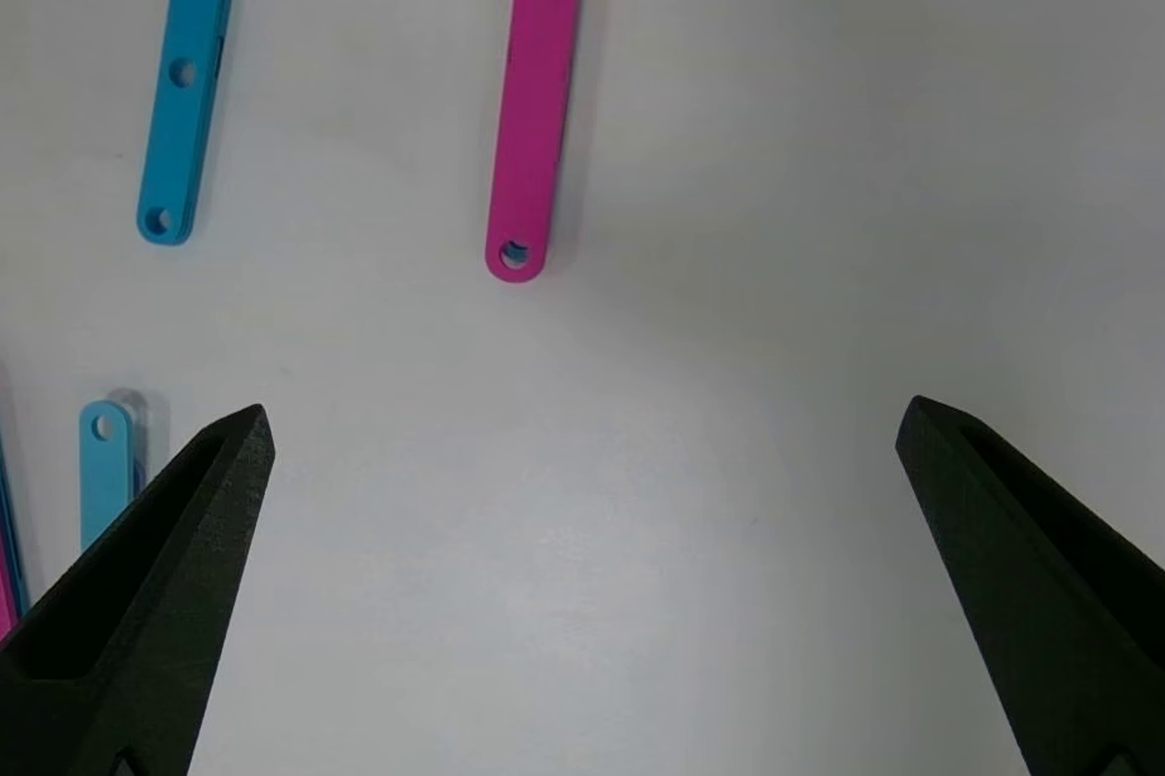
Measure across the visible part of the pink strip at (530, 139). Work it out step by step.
True size: about 2.0 cm
Edges: (497, 135), (561, 143)
Size in pixels = sqrt((561 - 497)^2 + (143 - 135)^2) = 64 px
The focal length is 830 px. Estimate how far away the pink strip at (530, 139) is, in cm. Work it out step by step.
Depth = focal length * true size / size in pixels = 830 * 2.0 / 64 = 25.9 cm
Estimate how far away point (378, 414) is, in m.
0.29
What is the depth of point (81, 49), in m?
0.29
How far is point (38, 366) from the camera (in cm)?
31.3
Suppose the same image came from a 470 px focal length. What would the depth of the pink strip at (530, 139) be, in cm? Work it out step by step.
Depth = focal length * true size / size in pixels = 470 * 2.0 / 64 = 14.7 cm
